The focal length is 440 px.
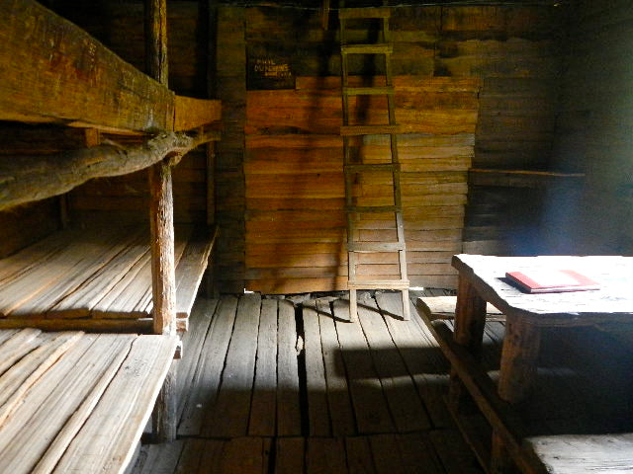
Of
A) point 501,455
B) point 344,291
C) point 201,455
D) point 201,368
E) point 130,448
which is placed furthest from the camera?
point 344,291

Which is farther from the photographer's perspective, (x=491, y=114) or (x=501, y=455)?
(x=491, y=114)

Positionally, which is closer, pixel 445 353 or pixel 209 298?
pixel 445 353

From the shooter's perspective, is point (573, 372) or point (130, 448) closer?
point (130, 448)

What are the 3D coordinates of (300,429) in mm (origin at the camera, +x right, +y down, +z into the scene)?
(-112, 1325, 3041)

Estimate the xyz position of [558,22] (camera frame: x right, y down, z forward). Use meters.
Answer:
(2.61, -2.32, 4.76)

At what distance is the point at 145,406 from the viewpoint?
6.29 ft

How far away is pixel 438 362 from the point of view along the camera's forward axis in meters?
3.85

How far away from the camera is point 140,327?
8.75ft

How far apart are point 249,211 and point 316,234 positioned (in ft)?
2.65

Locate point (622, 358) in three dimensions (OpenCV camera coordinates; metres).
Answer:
(2.25, 0.90, 3.24)

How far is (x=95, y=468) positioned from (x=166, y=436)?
1437 millimetres

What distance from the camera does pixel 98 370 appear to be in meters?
2.16

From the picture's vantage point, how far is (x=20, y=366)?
2.14m

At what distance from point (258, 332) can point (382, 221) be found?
1.88m

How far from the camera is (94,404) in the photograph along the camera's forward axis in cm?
190

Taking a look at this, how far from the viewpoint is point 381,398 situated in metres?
3.36

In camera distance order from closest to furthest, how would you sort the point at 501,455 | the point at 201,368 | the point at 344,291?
the point at 501,455 → the point at 201,368 → the point at 344,291

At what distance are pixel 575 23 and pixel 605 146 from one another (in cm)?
147

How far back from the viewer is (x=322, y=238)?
5109 millimetres

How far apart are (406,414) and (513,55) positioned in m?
3.96

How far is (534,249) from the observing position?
5219mm

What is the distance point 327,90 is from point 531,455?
389 centimetres
